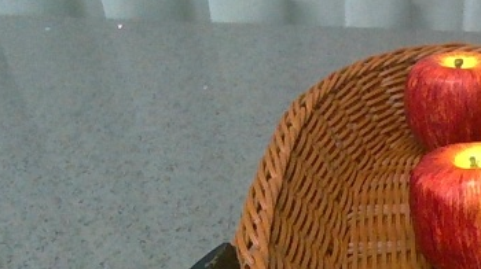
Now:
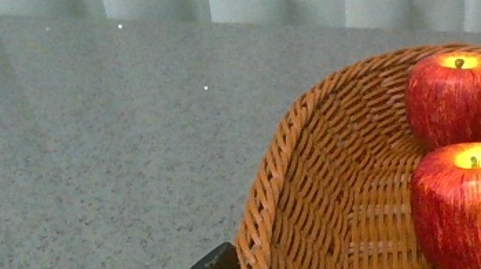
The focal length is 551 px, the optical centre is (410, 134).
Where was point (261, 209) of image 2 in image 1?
[260, 209]
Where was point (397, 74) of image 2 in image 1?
[397, 74]
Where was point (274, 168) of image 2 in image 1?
[272, 168]
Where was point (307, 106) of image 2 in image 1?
[306, 106]
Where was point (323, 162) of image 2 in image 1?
[322, 162]
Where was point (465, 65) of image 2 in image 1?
[464, 64]
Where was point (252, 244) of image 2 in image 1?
[250, 245]
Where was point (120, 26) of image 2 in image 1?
[119, 26]
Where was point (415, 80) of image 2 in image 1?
[414, 79]
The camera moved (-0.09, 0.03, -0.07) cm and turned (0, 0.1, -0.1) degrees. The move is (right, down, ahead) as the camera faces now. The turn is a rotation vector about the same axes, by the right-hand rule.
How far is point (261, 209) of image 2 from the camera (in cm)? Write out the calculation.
Same point in image 1: (260, 209)
Lens distortion: small
Corrected for the turn = (260, 209) rotated by (0, -0.1, 0.1) degrees = (259, 209)
Shift in x = 259 - 261 = -2 px, too small to triangulate
Depth by eye: about 24.8 cm
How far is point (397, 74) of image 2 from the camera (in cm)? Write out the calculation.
Same point in image 1: (397, 74)
Lens distortion: small
Corrected for the turn = (397, 74) rotated by (0, -0.1, 0.1) degrees = (396, 74)
Shift in x = 396 - 397 = -1 px, too small to triangulate
Depth by eye: about 40.2 cm
